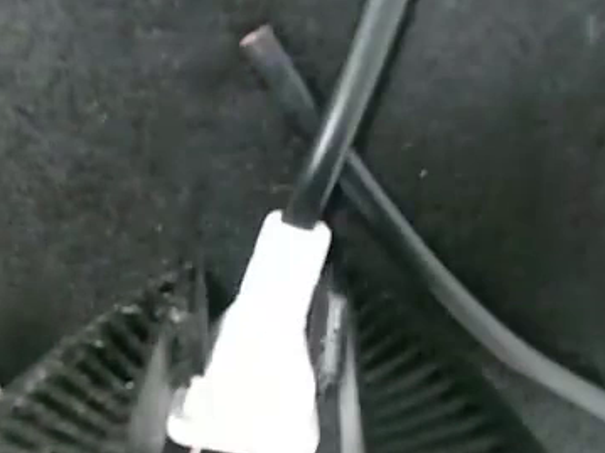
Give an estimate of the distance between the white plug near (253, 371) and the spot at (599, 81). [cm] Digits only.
6.1
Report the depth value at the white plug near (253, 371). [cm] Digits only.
11.1
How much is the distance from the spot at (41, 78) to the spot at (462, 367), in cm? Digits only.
6.7
